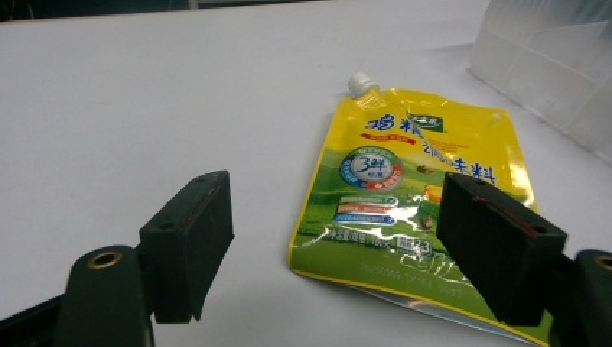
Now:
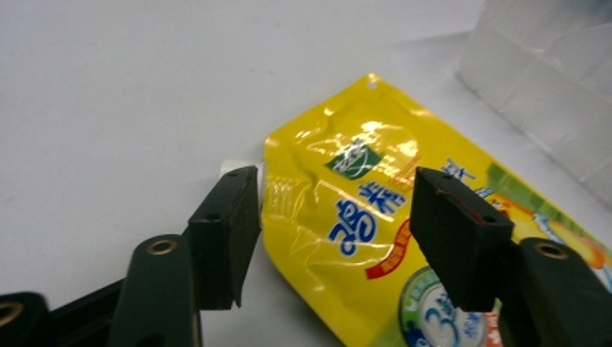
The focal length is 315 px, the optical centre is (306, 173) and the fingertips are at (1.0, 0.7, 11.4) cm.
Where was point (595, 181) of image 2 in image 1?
[576, 133]
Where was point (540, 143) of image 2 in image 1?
[533, 111]
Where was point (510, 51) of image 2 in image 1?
[503, 46]
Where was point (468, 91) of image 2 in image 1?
[477, 80]
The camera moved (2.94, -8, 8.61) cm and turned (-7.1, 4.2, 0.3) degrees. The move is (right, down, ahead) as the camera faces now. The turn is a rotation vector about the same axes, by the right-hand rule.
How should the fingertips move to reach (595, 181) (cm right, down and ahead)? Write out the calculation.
In image 1: (576, 133)
Lens distortion: small
Without the rotation = (576, 133) rotated by (7.1, -4.2, -0.3) degrees = (544, 95)
Shift in y = 95 - 181 = -86 px
Pixels from centre = 95 - 173 = -78 px
Depth = (focal length · move down - pixels from centre · move ahead) / shift = (315 · (-8) - (-78) · 8.61) / (-86) = (-2520 - (-671.58)) / (-86) = -1848.42 / (-86) = 21.5 cm
Right of the camera ≈ 20.0 cm
Down from the camera ≈ 0.5 cm
Offset = (right, down, depth) - fingertips = (20.0, 0.5, 21.5) - (1.0, 0.7, 11.4) = (19.0, -0.2, 10.1) cm
If I closed now, would that point be between the fingertips? no
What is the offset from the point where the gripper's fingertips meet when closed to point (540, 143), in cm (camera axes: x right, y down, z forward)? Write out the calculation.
In image 1: (533, 111)
Lens distortion: small
Without the rotation = (533, 111) rotated by (7.1, -4.2, -0.3) degrees = (506, 72)
Shift in y = 72 - 143 = -71 px
Pixels from centre = 72 - 173 = -101 px
Depth = (focal length · move down - pixels from centre · move ahead) / shift = (315 · (-8) - (-101) · 8.61) / (-71) = (-2520 - (-869.61)) / (-71) = -1650.39 / (-71) = 23.2 cm
Right of the camera ≈ 17.5 cm
Down from the camera ≈ -2.2 cm
Offset = (right, down, depth) - fingertips = (17.5, -2.2, 23.2) - (1.0, 0.7, 11.4) = (16.5, -2.9, 11.8) cm
If I closed now, would that point be between the fingertips? no
